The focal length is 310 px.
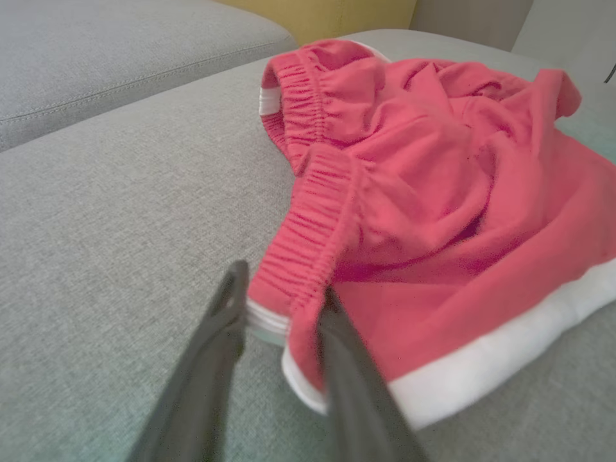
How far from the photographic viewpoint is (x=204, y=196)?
17.6 centimetres

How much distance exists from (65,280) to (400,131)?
15.9 cm

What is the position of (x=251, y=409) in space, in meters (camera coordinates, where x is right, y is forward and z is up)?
(-0.020, 0.105, -0.063)

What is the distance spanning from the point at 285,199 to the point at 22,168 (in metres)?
0.180

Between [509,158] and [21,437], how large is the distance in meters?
0.219

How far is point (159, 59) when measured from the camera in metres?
0.436

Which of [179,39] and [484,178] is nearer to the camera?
[484,178]

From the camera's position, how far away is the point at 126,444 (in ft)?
0.285

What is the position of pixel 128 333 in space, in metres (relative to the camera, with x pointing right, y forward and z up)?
(-0.069, 0.113, -0.040)

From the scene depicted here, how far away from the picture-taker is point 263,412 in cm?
10.5

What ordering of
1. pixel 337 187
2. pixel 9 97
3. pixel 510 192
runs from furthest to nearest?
pixel 9 97
pixel 510 192
pixel 337 187

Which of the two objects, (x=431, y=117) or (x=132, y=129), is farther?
(x=132, y=129)

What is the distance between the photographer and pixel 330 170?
0.114 metres

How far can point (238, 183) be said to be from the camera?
18.7 centimetres

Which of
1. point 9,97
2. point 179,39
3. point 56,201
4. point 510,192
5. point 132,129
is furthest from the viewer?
point 179,39

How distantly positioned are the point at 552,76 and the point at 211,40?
466 millimetres

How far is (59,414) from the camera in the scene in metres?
0.091

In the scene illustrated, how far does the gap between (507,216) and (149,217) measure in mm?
165

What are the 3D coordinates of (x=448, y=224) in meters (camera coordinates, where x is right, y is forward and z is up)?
(0.054, 0.129, 0.002)

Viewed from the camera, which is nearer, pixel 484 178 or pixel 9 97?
pixel 484 178

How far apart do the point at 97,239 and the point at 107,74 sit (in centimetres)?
36.2

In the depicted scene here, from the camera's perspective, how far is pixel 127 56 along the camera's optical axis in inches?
16.38

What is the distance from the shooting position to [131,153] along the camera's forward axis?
20.2 cm
